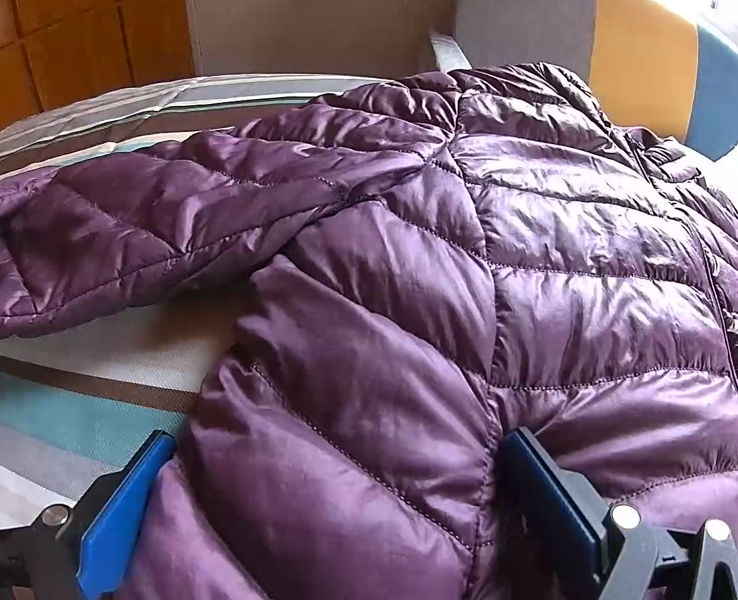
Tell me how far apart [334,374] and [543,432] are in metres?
0.065

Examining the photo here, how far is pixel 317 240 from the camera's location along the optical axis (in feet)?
0.439

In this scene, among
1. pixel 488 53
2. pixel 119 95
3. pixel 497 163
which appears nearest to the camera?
pixel 497 163

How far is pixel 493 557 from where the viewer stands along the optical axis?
7.9 cm

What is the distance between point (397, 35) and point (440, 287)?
1295mm

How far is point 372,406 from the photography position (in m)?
0.093

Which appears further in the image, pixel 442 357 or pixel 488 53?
pixel 488 53

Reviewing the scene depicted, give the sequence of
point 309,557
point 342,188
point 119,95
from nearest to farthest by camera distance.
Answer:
point 309,557 < point 342,188 < point 119,95

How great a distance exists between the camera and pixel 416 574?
2.67 inches

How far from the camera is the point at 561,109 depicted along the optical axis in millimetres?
231

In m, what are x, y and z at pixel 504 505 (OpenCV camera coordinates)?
(0.038, 0.055, 0.090)

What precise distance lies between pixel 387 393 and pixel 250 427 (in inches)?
1.40

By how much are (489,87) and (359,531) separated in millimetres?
277

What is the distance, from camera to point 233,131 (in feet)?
0.718

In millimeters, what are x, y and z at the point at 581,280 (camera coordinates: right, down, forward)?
(85, -9, 138)

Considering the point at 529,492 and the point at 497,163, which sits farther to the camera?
the point at 497,163

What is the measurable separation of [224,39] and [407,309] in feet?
5.027

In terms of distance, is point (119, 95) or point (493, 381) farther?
point (119, 95)

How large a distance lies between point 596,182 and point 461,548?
205 mm

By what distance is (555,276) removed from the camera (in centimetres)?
13.8

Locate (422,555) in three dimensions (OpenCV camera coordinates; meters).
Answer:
(0.013, 0.055, 0.071)

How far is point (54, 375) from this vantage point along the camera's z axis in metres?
0.120

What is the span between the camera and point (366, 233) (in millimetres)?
136
